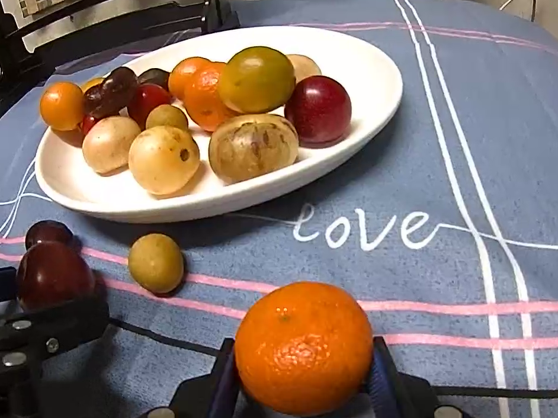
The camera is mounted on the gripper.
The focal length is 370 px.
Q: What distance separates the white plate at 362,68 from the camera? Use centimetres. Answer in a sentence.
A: The white plate at 362,68 sits 23.8 cm from the camera.
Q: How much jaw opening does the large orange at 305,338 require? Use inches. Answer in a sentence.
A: The large orange at 305,338 has a width of 1.6 in.
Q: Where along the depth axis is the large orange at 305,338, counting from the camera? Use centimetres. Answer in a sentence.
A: Measured from the camera, the large orange at 305,338 is 9.9 cm away.
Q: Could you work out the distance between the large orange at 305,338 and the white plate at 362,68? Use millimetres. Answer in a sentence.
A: The estimated distance from the white plate at 362,68 to the large orange at 305,338 is 215 mm.
